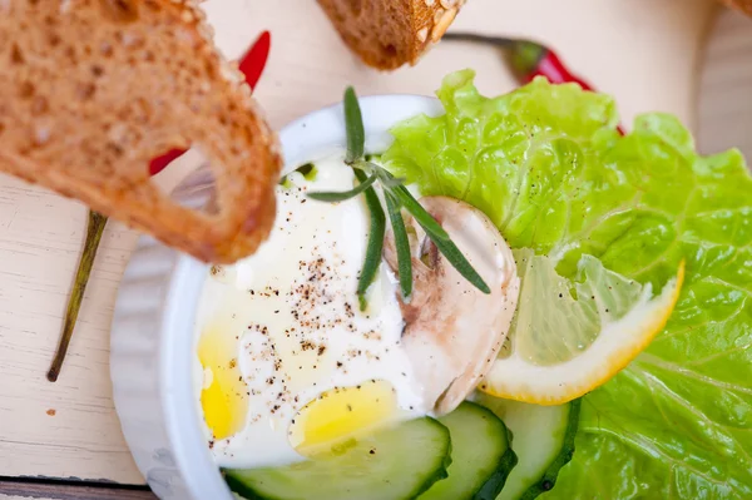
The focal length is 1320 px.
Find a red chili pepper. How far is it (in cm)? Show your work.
Position in the image: (100, 222)
Opposite edges: (48, 377), (266, 31)
Span in pixels = sqrt((266 - 48)**2 + (377 - 31)**2) = 409 px
Real span ~ 9.0 cm
Depth = focal length * real span / span in pixels = 1320 * 9.0 / 409 = 29.0 cm
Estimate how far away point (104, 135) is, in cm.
23.6
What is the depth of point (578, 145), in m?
0.293
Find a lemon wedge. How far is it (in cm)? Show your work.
Position in the image: (574, 330)
Opposite edges: (479, 385), (682, 270)
Span in pixels = sqrt((682 - 479)**2 + (385 - 270)**2) = 233 px
Real span ~ 5.1 cm
Depth = focal length * real span / span in pixels = 1320 * 5.1 / 233 = 28.9 cm
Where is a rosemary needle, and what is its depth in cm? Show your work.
Position in the image: (372, 241)
Opposite edges: (364, 310), (365, 174)
Span in pixels = sqrt((365 - 364)**2 + (310 - 174)**2) = 136 px
Real span ~ 2.8 cm
Depth = focal length * real span / span in pixels = 1320 * 2.8 / 136 = 27.2 cm
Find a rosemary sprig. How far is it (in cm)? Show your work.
Position in the image: (394, 209)
Opposite edges: (346, 89), (484, 292)
Span in pixels = sqrt((484 - 346)**2 + (292 - 89)**2) = 245 px
Real span ~ 5.1 cm
Depth = focal length * real span / span in pixels = 1320 * 5.1 / 245 = 27.5 cm
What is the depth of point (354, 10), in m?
0.313
